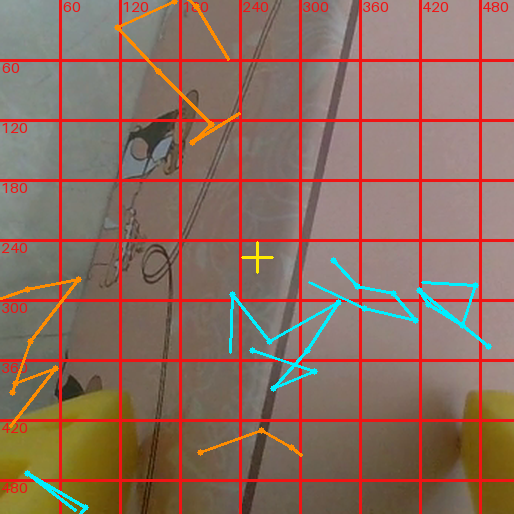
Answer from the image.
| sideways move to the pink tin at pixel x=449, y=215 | 2.6 cm to the right |
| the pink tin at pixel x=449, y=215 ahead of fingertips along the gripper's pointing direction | 2.0 cm |
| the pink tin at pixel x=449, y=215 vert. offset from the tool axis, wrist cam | 2.7 cm up |
